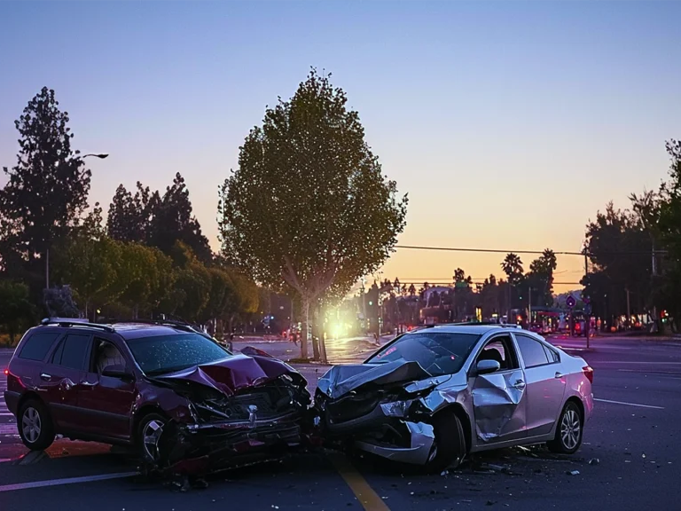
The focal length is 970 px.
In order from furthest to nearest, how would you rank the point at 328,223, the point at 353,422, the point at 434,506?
the point at 328,223 → the point at 353,422 → the point at 434,506

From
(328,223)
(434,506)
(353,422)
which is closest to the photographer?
(434,506)

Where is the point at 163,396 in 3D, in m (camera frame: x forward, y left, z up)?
(10.66, 1.96, -1.56)

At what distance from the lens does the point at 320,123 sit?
1702 inches

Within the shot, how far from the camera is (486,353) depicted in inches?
455

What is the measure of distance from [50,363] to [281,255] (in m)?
31.3

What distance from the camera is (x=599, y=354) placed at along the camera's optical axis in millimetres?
44827

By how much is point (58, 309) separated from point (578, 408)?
55123mm

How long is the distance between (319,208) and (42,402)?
30.2 meters

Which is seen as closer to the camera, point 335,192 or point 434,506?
point 434,506

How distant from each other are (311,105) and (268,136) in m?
2.43

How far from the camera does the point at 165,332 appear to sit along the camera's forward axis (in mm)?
12697

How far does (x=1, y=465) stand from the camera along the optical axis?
11.7 meters

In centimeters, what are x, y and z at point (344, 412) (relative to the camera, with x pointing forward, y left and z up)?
(1067, -4, -173)

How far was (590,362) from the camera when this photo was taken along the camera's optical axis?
3754 centimetres

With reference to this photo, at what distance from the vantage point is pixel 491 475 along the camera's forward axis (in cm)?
1047

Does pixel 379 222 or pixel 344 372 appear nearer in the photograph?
pixel 344 372

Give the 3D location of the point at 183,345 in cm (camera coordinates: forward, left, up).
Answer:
(1260, 205, -118)

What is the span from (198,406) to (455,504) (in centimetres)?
301

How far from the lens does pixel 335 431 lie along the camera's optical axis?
10.6 meters

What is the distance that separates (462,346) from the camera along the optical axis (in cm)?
1151

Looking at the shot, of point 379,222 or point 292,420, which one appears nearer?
point 292,420

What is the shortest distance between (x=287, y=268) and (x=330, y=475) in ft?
113
